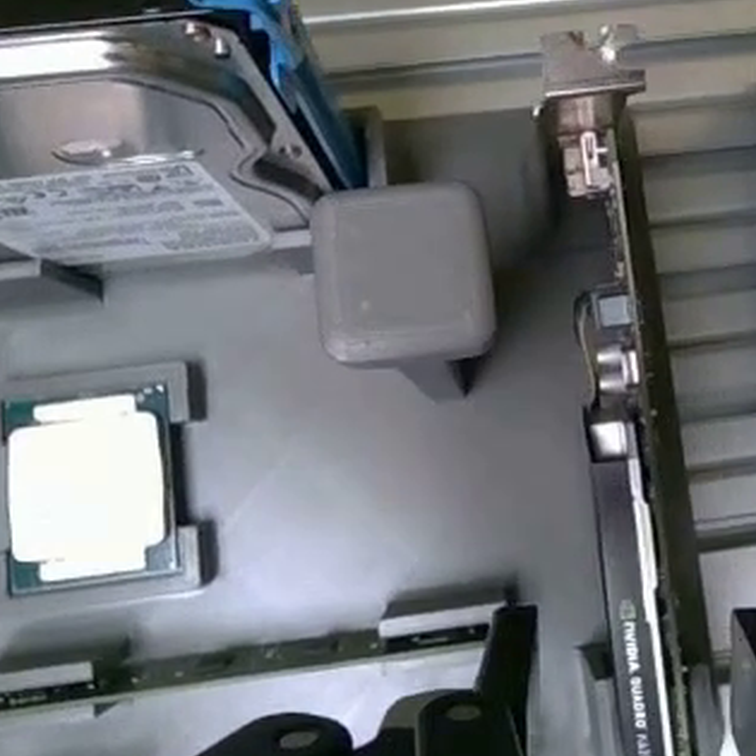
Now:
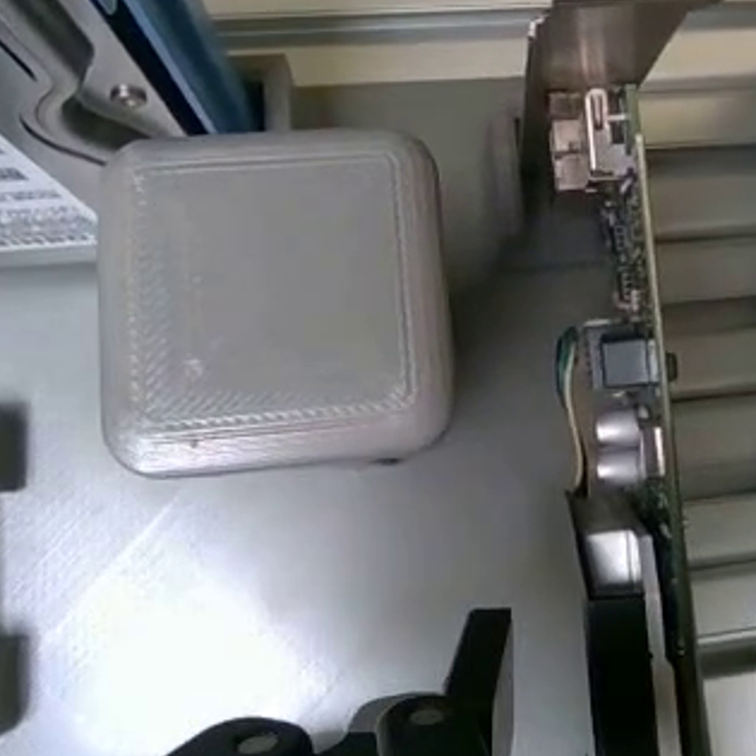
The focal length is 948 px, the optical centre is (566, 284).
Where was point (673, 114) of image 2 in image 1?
[669, 127]
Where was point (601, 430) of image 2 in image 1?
[600, 357]
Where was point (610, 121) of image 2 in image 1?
[598, 152]
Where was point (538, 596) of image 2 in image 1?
[574, 490]
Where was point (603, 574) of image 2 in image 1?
[602, 449]
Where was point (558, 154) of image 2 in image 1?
[569, 172]
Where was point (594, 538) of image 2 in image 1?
[595, 428]
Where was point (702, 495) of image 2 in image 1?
[696, 416]
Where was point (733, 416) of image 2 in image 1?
[719, 357]
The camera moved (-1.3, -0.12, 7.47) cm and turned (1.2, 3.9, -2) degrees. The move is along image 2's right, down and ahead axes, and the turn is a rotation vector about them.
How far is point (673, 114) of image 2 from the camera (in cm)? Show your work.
Match in image 1: (669, 127)
Lens distortion: small
With the camera's turn undone = (669, 127) rotated by (-1.2, -3.9, 2) degrees = (609, 151)
Disparity in x = 609 - 673 = -64 px
Pixels from centre = 609 - 566 = 43 px
Depth = (focal length × move right - pixels from centre × move ahead) / disparity = (948 × (-1.3) - 43 × 7.47) / (-64) = (-1232.4 - 321.21) / (-64) = -1553.61 / (-64) = 24.3 cm
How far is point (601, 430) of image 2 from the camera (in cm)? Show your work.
Match in image 1: (600, 357)
Lens distortion: small
With the camera's turn undone = (600, 357) rotated by (-1.2, -3.9, 2) degrees = (533, 377)
Disparity in x = 533 - 601 = -68 px
Pixels from centre = 533 - 566 = -33 px
Depth = (focal length × move right - pixels from centre × move ahead) / disparity = (948 × (-1.3) - (-33) × 7.47) / (-68) = (-1232.4 - (-246.51)) / (-68) = -985.89 / (-68) = 14.5 cm
